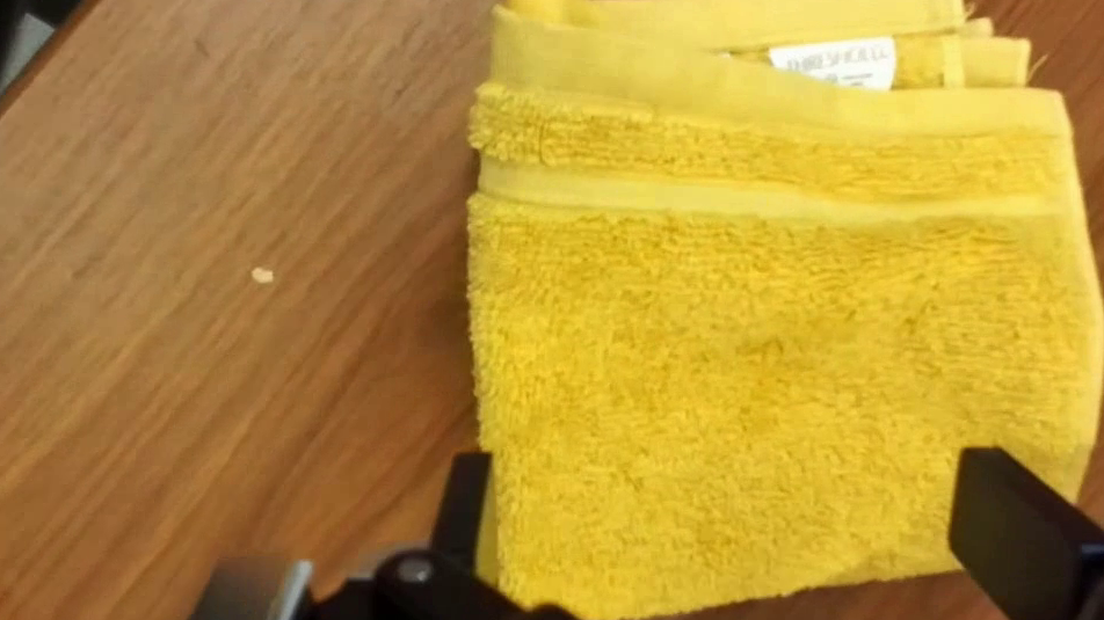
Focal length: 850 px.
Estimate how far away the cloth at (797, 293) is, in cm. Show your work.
Real size ≈ 18.0 cm
Opposite edges: (470, 304), (1098, 283)
Apparent size = √((1098 − 470)² + (304 − 283)²) = 628 px
Distance = focal length × real size / apparent size = 850 × 18.0 / 628 = 24.4 cm
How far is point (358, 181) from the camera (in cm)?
24.4
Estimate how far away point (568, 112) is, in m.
0.208
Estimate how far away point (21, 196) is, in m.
0.229
